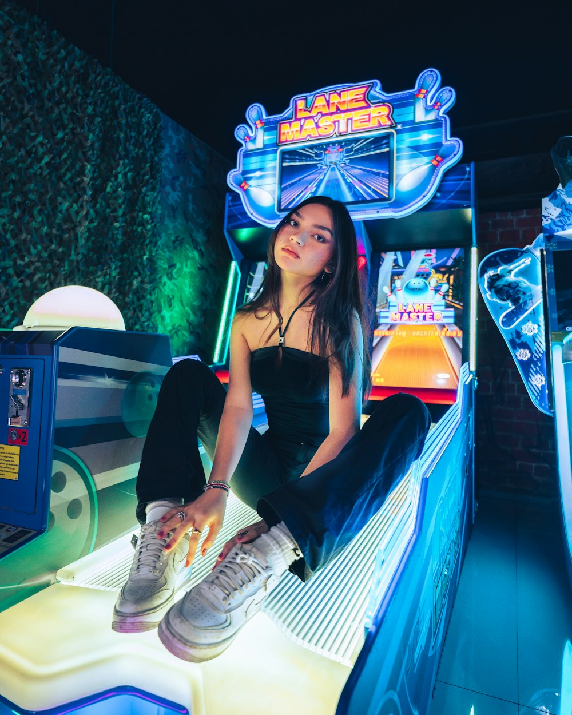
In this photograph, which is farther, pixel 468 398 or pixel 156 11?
pixel 156 11

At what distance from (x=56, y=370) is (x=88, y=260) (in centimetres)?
181

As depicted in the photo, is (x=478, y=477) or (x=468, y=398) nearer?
(x=468, y=398)

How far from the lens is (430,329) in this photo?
2652 millimetres

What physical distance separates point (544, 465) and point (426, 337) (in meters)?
1.46

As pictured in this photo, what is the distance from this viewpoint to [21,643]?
842 millimetres

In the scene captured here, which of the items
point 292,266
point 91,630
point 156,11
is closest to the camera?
point 91,630

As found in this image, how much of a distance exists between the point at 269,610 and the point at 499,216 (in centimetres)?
335

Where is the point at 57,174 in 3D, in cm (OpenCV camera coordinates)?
(-132, -105, 249)

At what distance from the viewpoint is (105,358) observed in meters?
1.30

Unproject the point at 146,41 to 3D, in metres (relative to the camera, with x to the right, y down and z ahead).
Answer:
(-0.92, -2.07, 2.83)

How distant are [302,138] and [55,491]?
2.60m

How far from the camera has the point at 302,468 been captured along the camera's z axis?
1304 mm

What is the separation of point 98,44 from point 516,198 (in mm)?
3082

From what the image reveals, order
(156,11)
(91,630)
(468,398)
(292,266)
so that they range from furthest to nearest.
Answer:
1. (156,11)
2. (468,398)
3. (292,266)
4. (91,630)

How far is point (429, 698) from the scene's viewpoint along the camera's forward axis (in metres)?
1.22

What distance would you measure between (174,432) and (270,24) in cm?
278

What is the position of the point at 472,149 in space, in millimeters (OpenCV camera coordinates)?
(1581, -1765, 3656)

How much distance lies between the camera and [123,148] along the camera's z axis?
2.92 metres

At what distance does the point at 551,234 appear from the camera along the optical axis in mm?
2082

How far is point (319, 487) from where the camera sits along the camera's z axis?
882mm

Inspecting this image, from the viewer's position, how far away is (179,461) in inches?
42.7

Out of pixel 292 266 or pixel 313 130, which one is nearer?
pixel 292 266
